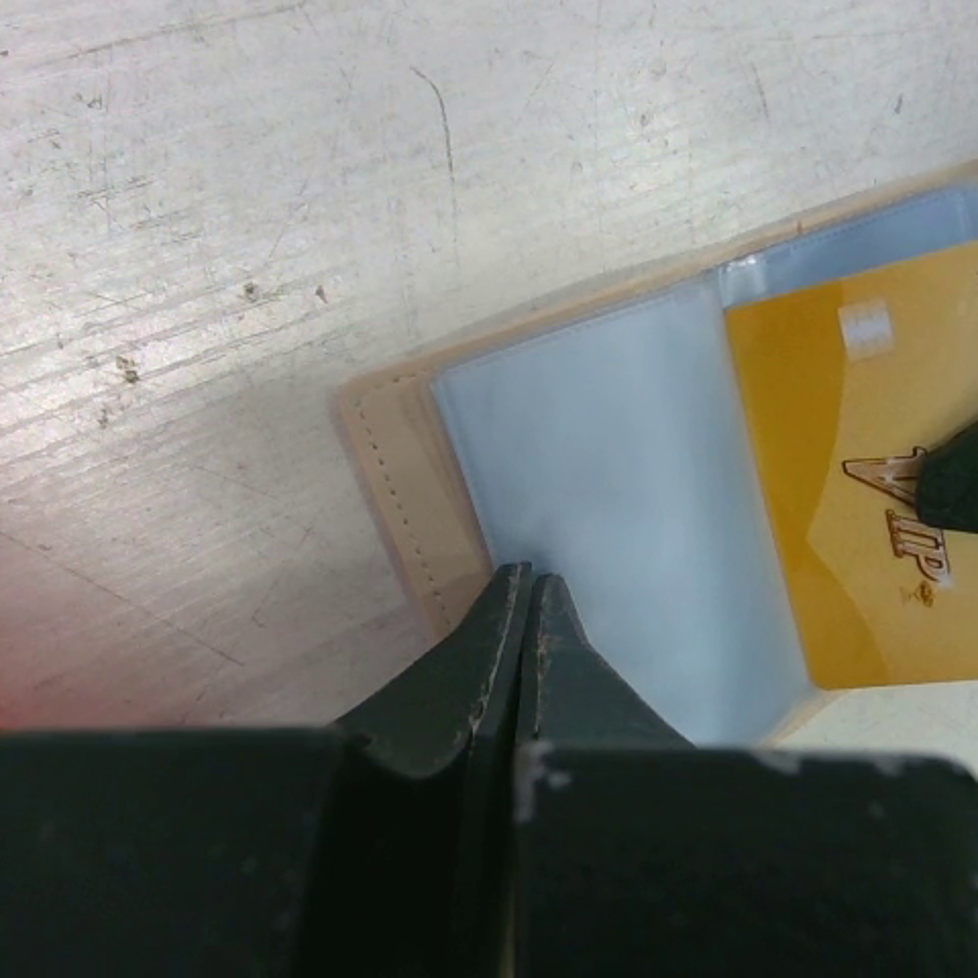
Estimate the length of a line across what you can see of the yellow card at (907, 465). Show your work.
Actual span ≈ 8.2 cm
Opposite edges: (873, 272), (945, 679)
Apparent span = √((945 − 873)² + (679 − 272)²) = 413 px
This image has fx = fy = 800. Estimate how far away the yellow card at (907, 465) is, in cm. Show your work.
Distance = focal length × actual span ÷ apparent span = 800 × 8.2 ÷ 413 = 15.9 cm
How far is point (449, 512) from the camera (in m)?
0.151
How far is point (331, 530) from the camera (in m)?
0.144
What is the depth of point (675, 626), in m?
0.163
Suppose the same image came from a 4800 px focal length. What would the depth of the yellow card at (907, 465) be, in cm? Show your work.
Distance = focal length × actual span ÷ apparent span = 4800 × 8.2 ÷ 413 = 95.3 cm
